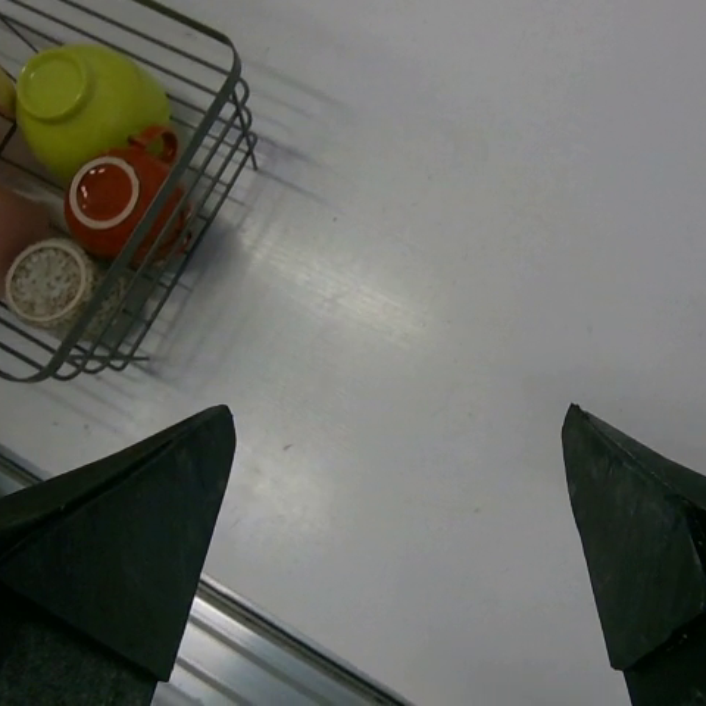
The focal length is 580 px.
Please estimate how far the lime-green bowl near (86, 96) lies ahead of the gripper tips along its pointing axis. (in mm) 309 millimetres
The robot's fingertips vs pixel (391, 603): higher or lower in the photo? higher
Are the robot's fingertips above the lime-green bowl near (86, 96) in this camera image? no
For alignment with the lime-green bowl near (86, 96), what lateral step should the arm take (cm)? left 22.8 centimetres
